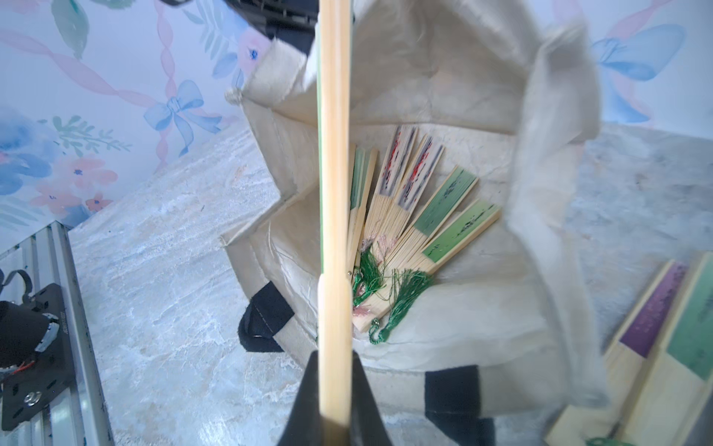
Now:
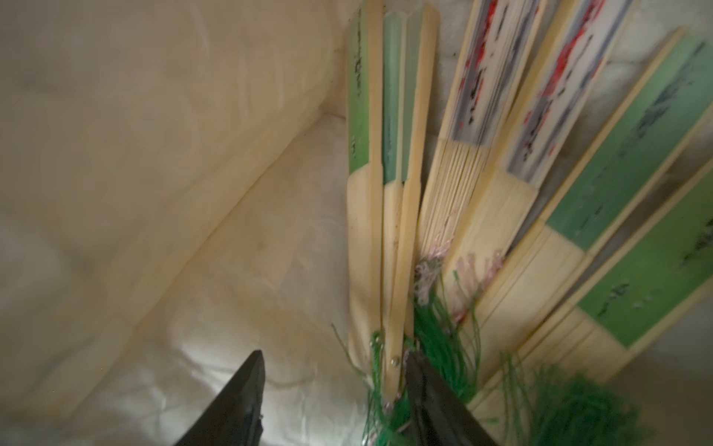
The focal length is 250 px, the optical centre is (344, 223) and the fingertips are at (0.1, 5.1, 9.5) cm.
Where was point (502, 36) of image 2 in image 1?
[396, 160]
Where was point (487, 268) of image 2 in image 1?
[391, 242]
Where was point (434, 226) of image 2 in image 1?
[371, 226]
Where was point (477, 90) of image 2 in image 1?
[388, 177]
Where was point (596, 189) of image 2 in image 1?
[431, 214]
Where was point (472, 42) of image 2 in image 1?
[386, 161]
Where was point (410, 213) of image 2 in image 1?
[360, 219]
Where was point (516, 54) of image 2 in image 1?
[401, 167]
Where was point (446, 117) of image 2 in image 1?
[377, 186]
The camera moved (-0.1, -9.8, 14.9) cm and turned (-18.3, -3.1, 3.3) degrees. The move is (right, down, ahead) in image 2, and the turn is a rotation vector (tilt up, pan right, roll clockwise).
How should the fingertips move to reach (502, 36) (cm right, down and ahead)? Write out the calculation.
Match in image 1: (396, 160)
Lens distortion: small
Without the rotation = (396, 160) rotated by (18.3, 3.1, -3.3) degrees = (413, 58)
Shift in x = 413 - 502 = -89 px
Pixels from centre = 413 - 344 = 69 px
Depth = (focal length × move right - pixels from centre × move ahead) / shift = (250 × (-0.1) - 69 × 14.9) / (-89) = (-25 - 1028.1) / (-89) = -1053.1 / (-89) = 11.8 cm
Right of the camera ≈ 7.5 cm
Down from the camera ≈ -8.2 cm
From the fingertips = (right, down, depth) - fingertips = (7.5, -8.2, 11.8) - (0.1, 5.1, 9.5) = (7.4, -13.3, 2.3) cm
Between the fingers? no
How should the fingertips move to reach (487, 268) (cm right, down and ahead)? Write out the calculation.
Match in image 1: (391, 242)
Lens distortion: small
Without the rotation = (391, 242) rotated by (18.3, 3.1, -3.3) degrees = (406, 157)
Shift in y = 157 - 268 = -111 px
Pixels from centre = 157 - 223 = -66 px
Depth = (focal length × move down - pixels from centre × move ahead) / shift = (250 × (-9.8) - (-66) × 14.9) / (-111) = (-2450 - (-983.4)) / (-111) = -1466.6 / (-111) = 13.2 cm
Right of the camera = (x - centre x) × depth / focal length = (487 - 344) × 13.2 / 250 = 7.6 cm
Down from the camera = (y - centre y) × depth / focal length = (268 - 223) × 13.2 / 250 = 2.4 cm
From the fingertips = (right, down, depth) - fingertips = (7.6, 2.4, 13.2) - (0.1, 5.1, 9.5) = (7.5, -2.7, 3.7) cm
Between the fingers? no
